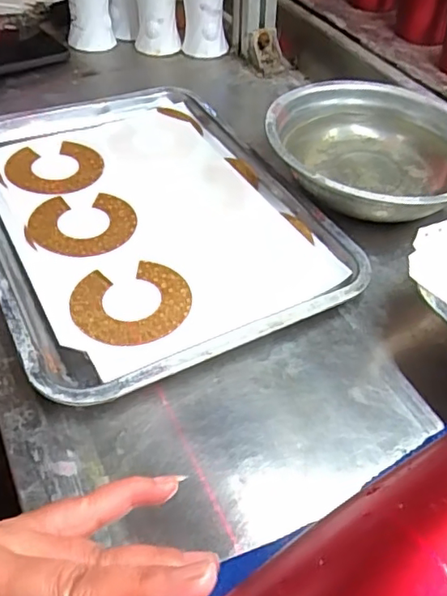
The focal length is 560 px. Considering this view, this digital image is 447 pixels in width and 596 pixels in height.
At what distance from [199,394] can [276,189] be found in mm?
228

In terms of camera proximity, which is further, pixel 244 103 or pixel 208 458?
pixel 244 103

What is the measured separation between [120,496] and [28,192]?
319 millimetres

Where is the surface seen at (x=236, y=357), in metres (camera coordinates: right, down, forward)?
(0.009, 0.041, 0.385)

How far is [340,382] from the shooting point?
14.79 inches

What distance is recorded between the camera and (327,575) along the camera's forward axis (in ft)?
0.628

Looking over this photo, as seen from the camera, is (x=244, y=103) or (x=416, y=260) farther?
(x=244, y=103)

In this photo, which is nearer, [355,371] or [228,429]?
[228,429]

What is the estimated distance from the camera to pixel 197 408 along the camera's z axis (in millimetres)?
355

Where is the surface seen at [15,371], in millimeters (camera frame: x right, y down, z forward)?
(-130, 46, 363)

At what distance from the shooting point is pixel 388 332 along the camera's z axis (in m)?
0.407

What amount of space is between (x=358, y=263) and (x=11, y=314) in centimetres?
25.1

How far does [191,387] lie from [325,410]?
88mm

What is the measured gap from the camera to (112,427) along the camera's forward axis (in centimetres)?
34.3

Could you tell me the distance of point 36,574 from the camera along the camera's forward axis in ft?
0.681

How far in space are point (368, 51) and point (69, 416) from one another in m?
0.563

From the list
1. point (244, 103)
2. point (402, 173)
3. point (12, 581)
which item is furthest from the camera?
point (244, 103)

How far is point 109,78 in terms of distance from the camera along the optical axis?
0.665m

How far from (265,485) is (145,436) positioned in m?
0.076

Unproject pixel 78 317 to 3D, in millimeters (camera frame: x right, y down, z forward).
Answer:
(-100, 13, 394)

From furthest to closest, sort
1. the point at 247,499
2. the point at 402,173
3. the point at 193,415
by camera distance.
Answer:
the point at 402,173 > the point at 193,415 > the point at 247,499

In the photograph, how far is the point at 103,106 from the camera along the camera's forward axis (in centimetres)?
57.7

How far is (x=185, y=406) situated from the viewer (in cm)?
35.5
